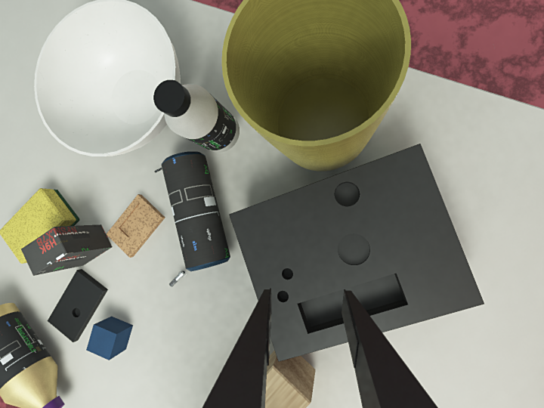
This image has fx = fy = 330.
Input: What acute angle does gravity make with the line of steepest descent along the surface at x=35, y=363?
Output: 15°
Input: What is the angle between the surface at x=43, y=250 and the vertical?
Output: 90°
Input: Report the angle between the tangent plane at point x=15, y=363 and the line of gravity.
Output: 46°
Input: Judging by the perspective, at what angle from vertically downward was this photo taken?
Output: 11°
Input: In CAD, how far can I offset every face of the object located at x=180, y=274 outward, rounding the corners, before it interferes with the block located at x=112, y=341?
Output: 8 centimeters
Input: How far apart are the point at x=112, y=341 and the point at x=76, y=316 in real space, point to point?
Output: 8 centimeters
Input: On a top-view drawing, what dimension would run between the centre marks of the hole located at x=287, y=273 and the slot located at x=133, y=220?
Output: 22 centimeters
